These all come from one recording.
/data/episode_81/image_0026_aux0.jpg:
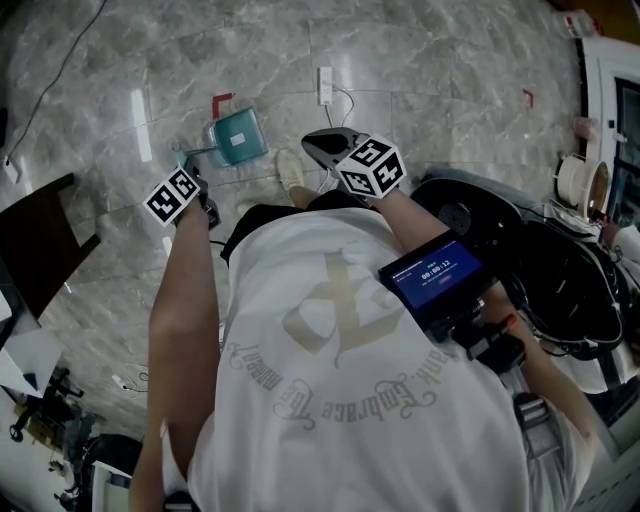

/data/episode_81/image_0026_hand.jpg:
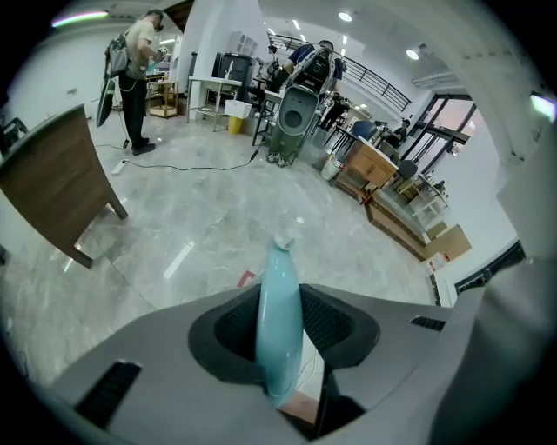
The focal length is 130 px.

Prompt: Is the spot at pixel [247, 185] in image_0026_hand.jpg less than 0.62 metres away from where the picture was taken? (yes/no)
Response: No

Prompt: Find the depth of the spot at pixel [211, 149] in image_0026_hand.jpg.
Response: 1.32 metres

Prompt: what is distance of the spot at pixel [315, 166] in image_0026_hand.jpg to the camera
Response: 1.98 metres

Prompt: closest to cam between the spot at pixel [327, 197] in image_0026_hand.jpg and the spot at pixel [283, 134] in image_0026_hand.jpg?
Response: The spot at pixel [283, 134] in image_0026_hand.jpg

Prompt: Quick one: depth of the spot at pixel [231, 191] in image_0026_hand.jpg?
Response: 1.06 metres

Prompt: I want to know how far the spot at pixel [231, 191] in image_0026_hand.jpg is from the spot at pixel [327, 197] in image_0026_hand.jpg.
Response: 1.11 metres

